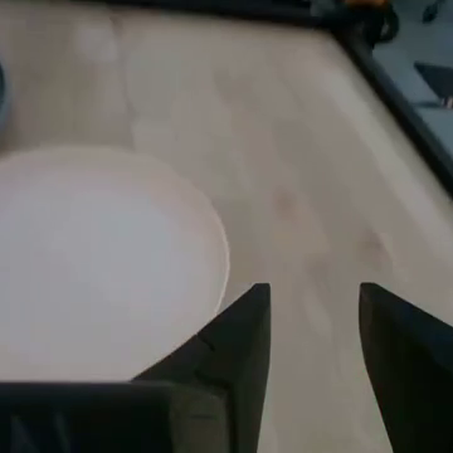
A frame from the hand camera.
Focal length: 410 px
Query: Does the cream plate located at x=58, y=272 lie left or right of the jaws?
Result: left
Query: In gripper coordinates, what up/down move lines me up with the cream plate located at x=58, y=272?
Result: 0.053 metres down
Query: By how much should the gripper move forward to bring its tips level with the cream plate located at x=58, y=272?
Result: approx. 0.118 metres
